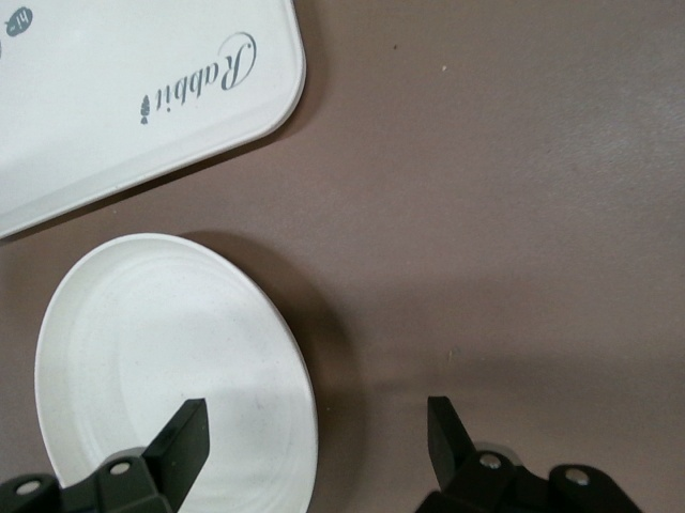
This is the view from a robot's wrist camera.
Estimate depth: the tray located at 106,118.
25.9 cm
I'm trying to tell which is farther from the camera, the surface at 286,103 or the plate located at 162,353.
the plate located at 162,353
Locate a can with one point.
can't see any can
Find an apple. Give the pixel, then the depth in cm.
not found
